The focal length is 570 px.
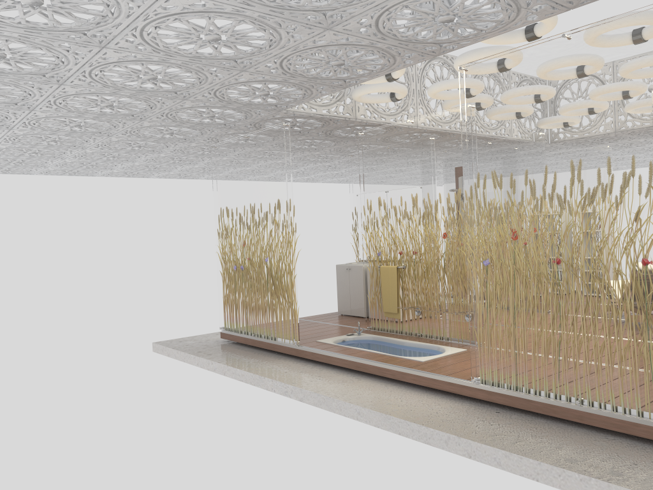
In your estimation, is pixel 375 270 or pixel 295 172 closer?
pixel 375 270

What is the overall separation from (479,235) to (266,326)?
337 cm

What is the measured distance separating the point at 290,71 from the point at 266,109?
1.53m

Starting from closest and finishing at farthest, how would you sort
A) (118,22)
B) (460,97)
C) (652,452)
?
(652,452) → (118,22) → (460,97)

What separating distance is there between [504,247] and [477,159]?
2.40ft

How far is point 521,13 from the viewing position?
13.2 ft

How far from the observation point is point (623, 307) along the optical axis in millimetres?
3693

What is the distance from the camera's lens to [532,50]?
4105 millimetres

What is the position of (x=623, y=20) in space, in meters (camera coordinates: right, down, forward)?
(1.90, -1.43, 3.61)

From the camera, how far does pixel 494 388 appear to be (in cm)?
452

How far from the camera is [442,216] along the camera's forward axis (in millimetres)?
6393

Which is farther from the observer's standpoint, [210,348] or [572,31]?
[210,348]

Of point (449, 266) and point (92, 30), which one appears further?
point (449, 266)

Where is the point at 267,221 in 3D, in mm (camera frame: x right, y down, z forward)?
(-722, -293, 6921)

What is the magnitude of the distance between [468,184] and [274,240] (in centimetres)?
288

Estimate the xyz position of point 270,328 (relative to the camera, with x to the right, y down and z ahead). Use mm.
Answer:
(-698, 1037, 6991)

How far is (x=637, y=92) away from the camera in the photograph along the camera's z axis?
3.57m

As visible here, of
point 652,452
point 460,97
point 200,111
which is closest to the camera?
point 652,452

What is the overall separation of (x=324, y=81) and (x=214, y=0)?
2146 millimetres

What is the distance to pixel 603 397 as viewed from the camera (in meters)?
3.82

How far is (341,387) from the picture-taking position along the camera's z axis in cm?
534

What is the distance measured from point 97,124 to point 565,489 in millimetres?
6427

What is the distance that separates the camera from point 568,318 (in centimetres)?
399
